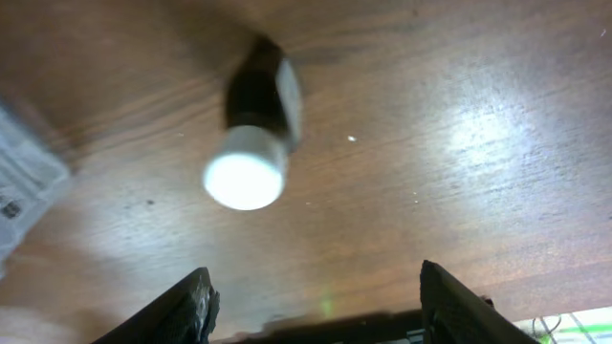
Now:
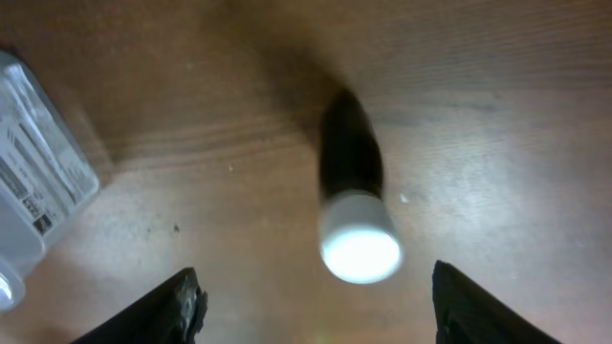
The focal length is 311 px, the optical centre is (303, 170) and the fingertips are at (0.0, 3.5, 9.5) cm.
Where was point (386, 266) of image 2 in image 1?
[274, 193]
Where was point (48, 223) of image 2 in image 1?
[16, 209]
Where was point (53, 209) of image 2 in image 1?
[18, 196]
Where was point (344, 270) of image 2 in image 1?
[240, 203]
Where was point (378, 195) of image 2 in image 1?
[270, 127]
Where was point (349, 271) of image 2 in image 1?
[243, 201]
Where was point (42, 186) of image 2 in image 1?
[2, 176]
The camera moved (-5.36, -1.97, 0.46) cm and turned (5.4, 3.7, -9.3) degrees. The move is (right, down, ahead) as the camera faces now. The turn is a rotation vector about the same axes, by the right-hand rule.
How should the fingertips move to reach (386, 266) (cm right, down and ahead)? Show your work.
Match in image 1: (274, 193)
Lens distortion: small
Corrected for the turn = (274, 193) rotated by (-5.4, -3.7, 9.3) degrees = (247, 216)
Disparity in x = 247 - 386 = -139 px
Pixels from centre = 247 - 303 = -56 px
Depth = (focal length * move right - pixels from centre * move ahead) / disparity = (311 * (-5.36) - (-56) * 0.46) / (-139) = (-1666.96 - (-25.76)) / (-139) = -1641.2 / (-139) = 11.8 cm
Right of the camera = (x - centre x) * depth / focal length = (386 - 303) * 11.8 / 311 = 3.1 cm
Down from the camera = (y - centre y) * depth / focal length = (266 - 170) * 11.8 / 311 = 3.6 cm
Offset = (right, down, depth) - fingertips = (3.1, 3.6, 11.8) - (0.0, 3.5, 9.5) = (3.1, 0.1, 2.3) cm
Between the fingers? no
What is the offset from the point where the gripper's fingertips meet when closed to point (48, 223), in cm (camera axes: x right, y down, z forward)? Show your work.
Match in image 1: (16, 209)
Lens distortion: small
Corrected for the turn = (16, 209) rotated by (-5.4, -3.7, 9.3) degrees = (-32, 190)
Disparity in x = -32 - 48 = -80 px
Pixels from centre = -32 - 303 = -335 px
Depth = (focal length * move right - pixels from centre * move ahead) / disparity = (311 * (-5.36) - (-335) * 0.46) / (-80) = (-1666.96 - (-154.1)) / (-80) = -1512.86 / (-80) = 18.9 cm
Right of the camera ≈ -15.7 cm
Down from the camera ≈ 3.2 cm
Offset = (right, down, depth) - fingertips = (-15.7, 3.2, 18.9) - (0.0, 3.5, 9.5) = (-15.7, -0.3, 9.4) cm
Between the fingers? no
